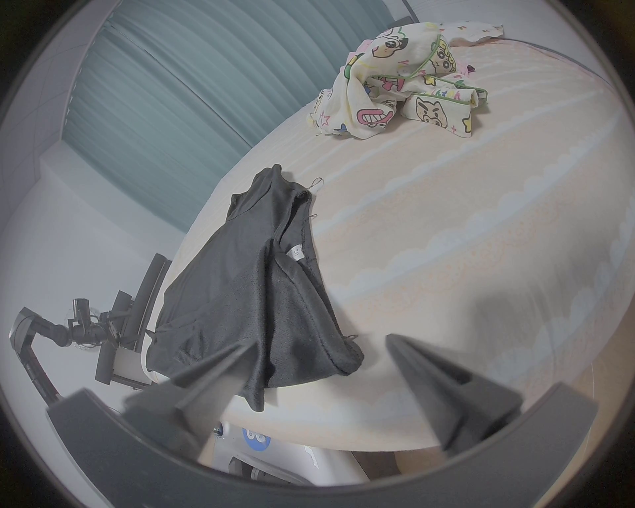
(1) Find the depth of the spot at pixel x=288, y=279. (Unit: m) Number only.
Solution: 0.13
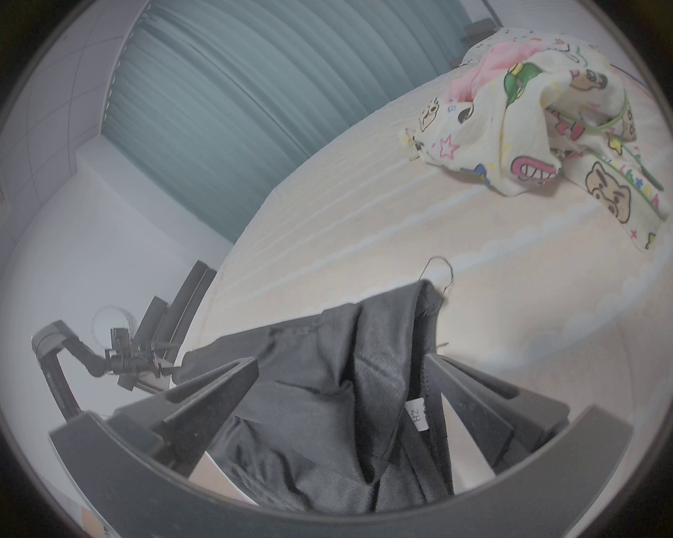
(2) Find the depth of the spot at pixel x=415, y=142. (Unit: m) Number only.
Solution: 0.22
